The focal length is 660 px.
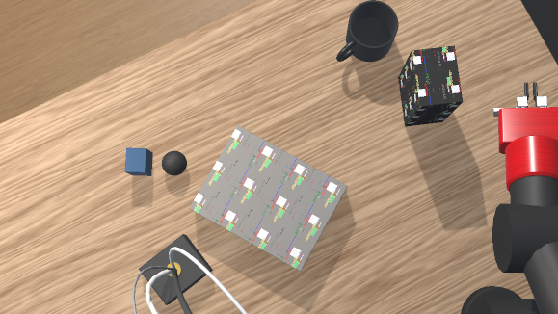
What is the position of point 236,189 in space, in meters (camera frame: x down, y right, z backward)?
(0.054, -0.070, -1.098)

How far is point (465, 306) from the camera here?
108.7 centimetres

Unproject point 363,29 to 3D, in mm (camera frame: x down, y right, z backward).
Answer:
(-229, 153, -1183)

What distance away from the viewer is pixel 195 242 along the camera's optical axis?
1.14 meters

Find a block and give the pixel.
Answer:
(139, 162)

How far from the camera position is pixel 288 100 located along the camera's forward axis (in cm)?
117.4

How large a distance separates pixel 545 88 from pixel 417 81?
0.990ft

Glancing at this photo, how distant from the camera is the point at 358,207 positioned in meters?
1.14

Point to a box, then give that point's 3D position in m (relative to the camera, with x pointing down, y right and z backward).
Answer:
[269,197], at (0.068, -0.016, -1.094)

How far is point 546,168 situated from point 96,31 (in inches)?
59.78

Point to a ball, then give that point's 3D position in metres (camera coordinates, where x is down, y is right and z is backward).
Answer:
(173, 163), at (0.011, -0.177, -1.124)

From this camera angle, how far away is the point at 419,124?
1.15 meters

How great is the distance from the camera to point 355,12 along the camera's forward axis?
1122 mm

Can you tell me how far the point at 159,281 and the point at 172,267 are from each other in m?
0.04

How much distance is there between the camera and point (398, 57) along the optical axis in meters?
1.18

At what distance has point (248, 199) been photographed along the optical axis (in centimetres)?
109.5

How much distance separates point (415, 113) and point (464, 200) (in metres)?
0.20
